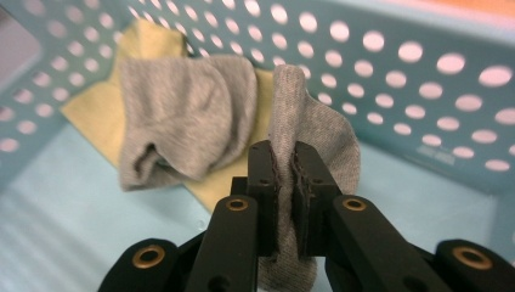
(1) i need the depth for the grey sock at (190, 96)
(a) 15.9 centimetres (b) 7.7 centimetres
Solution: (a) 15.9 centimetres
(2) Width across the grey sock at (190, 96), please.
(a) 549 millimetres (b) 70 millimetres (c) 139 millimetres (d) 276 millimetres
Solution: (b) 70 millimetres
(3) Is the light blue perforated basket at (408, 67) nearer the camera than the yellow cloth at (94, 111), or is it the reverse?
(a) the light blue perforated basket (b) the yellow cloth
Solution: (a) the light blue perforated basket
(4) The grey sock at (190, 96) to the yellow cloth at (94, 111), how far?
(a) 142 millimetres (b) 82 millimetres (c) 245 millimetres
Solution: (b) 82 millimetres
